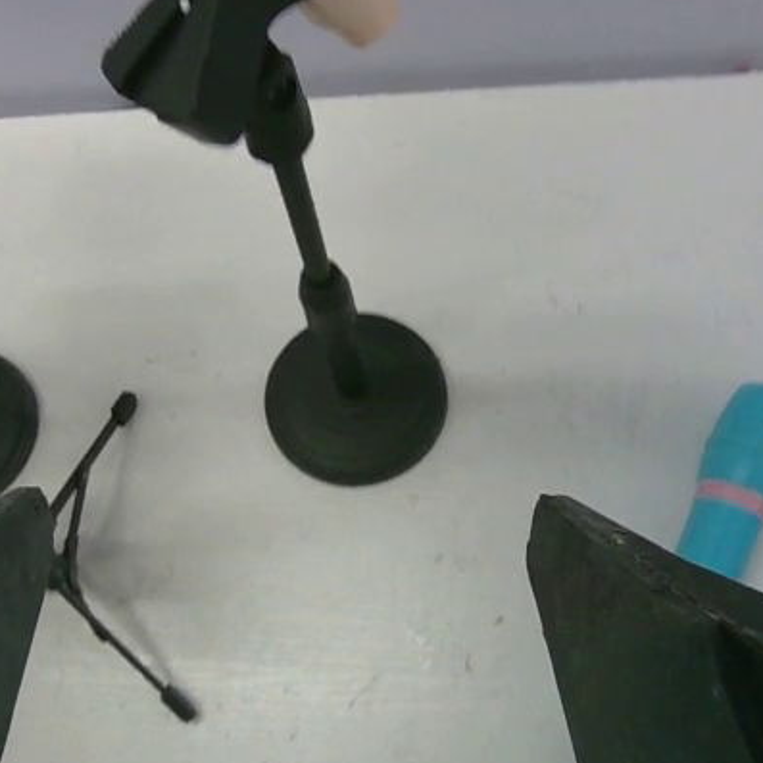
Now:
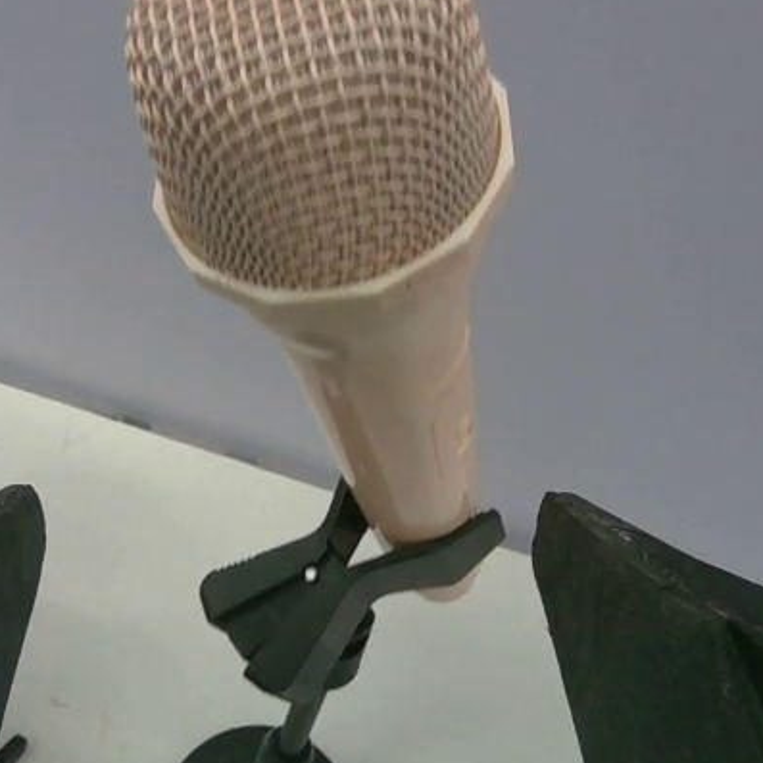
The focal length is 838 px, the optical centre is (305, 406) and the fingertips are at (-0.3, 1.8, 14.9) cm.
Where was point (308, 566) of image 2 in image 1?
out of view
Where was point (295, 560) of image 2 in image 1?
out of view
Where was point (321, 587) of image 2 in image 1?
[198, 12]
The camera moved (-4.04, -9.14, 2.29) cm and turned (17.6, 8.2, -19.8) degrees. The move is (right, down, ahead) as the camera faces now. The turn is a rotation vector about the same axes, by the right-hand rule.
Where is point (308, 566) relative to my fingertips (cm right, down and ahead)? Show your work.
Same point in image 1: out of view, so can't triangulate
Estimated depth ≈ 22.5 cm
Right of the camera = (x - centre x) · depth / focal length = (308 - 305) · 22.5 / 838 = 0.1 cm
Down from the camera = (y - centre y) · depth / focal length = (566 - 406) · 22.5 / 838 = 4.3 cm
From the fingertips = (right, down, depth) - fingertips = (0.1, 4.3, 22.5) - (-0.3, 1.8, 14.9) = (0.4, 2.5, 7.6) cm
Would closing now pinch that exact spot? no
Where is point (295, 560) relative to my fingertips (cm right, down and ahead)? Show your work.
Same point in image 1: out of view, so can't triangulate
Estimated depth ≈ 22.7 cm
Right of the camera = (x - centre x) · depth / focal length = (295 - 305) · 22.7 / 838 = -0.3 cm
Down from the camera = (y - centre y) · depth / focal length = (560 - 406) · 22.7 / 838 = 4.2 cm
From the fingertips = (right, down, depth) - fingertips = (-0.3, 4.2, 22.7) - (-0.3, 1.8, 14.9) = (0.0, 2.4, 7.8) cm
Would closing now pinch that exact spot? no
